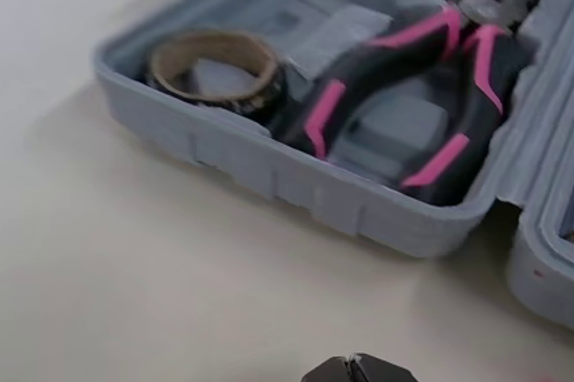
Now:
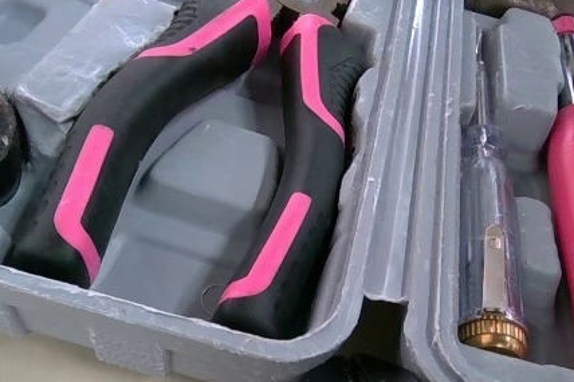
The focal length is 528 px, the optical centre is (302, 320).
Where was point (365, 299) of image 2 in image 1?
[496, 199]
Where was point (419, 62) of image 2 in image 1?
[571, 64]
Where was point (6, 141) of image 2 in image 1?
[277, 87]
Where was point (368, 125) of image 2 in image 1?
[521, 101]
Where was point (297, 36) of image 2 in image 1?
[477, 40]
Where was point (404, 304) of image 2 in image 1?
[522, 207]
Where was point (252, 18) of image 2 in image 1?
[446, 26]
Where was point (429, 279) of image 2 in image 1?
[544, 196]
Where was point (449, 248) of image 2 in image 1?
[564, 182]
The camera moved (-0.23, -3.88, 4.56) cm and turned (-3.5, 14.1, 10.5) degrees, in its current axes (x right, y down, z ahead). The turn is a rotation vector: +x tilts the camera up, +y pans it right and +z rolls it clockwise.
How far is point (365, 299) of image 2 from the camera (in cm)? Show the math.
Same point in image 1: (496, 199)
Lens distortion: small
With the camera's turn undone = (496, 199) rotated by (3.5, -14.1, -10.5) degrees = (334, 151)
Parallax in y = 151 - 299 = -148 px
Pixels from centre = 151 - 320 = -169 px
Depth = (focal length * move down - pixels from centre * move ahead) / parallax = (528 * (-3.88) - (-169) * 4.56) / (-148) = (-2048.64 - (-770.64)) / (-148) = -1278 / (-148) = 8.6 cm
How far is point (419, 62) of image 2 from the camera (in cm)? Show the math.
Same point in image 1: (571, 64)
Lens distortion: small
With the camera's turn undone = (571, 64) rotated by (3.5, -14.1, -10.5) degrees = (380, 13)
Parallax in y = 13 - 62 = -49 px
Pixels from centre = 13 - 320 = -307 px
Depth = (focal length * move down - pixels from centre * move ahead) / parallax = (528 * (-3.88) - (-307) * 4.56) / (-49) = (-2048.64 - (-1399.92)) / (-49) = -648.72 / (-49) = 13.2 cm
